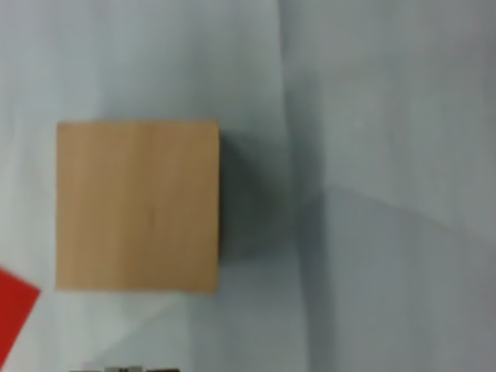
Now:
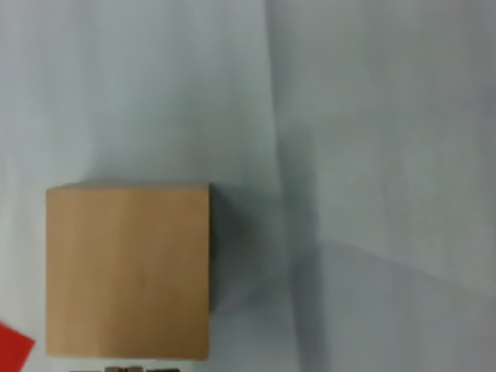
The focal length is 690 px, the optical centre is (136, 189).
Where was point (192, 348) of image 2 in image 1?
[200, 283]
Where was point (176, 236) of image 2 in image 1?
[186, 173]
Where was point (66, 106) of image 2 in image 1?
[72, 52]
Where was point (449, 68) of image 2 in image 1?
[456, 13]
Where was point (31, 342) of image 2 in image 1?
[37, 291]
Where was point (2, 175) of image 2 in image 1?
[8, 122]
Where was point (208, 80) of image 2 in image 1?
[216, 26]
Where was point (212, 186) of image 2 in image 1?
[218, 132]
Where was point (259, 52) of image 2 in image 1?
out of view
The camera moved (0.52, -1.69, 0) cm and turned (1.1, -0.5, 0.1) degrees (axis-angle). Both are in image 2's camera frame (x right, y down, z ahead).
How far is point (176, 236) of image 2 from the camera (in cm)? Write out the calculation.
In image 1: (186, 173)
Lens distortion: small
Without the rotation = (186, 173) rotated by (-1.1, 0.5, -0.1) degrees = (192, 186)
Parallax in y = 186 - 236 = -50 px
Pixels from centre = 186 - 189 = -3 px
Depth = (focal length * move down - pixels from centre * move ahead) / parallax = (690 * (-1.69) - (-3) * 0) / (-50) = (-1166.1 - 0) / (-50) = -1166.1 / (-50) = 23.3 cm
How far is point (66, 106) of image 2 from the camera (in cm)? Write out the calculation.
In image 1: (72, 52)
Lens distortion: small
Without the rotation = (72, 52) rotated by (-1.1, 0.5, -0.1) degrees = (78, 66)
Parallax in y = 66 - 106 = -40 px
Pixels from centre = 66 - 189 = -123 px
Depth = (focal length * move down - pixels from centre * move ahead) / parallax = (690 * (-1.69) - (-123) * 0) / (-40) = (-1166.1 - 0) / (-40) = -1166.1 / (-40) = 29.2 cm
